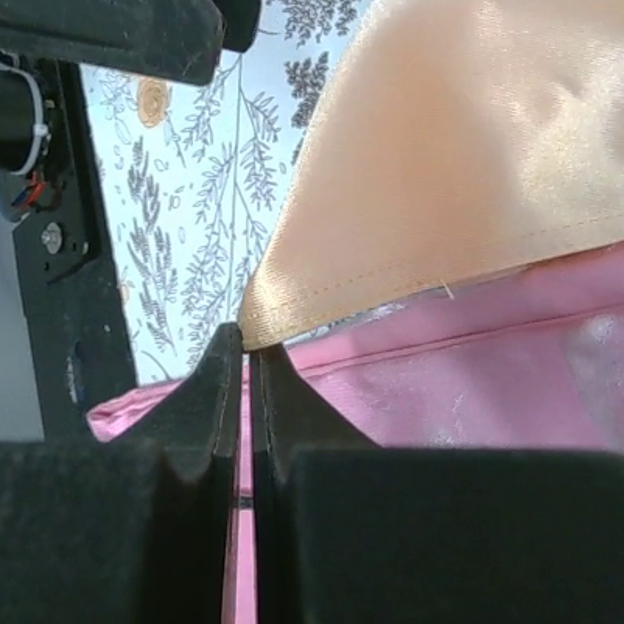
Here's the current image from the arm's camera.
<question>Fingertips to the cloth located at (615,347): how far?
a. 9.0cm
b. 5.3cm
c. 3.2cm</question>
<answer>a.</answer>
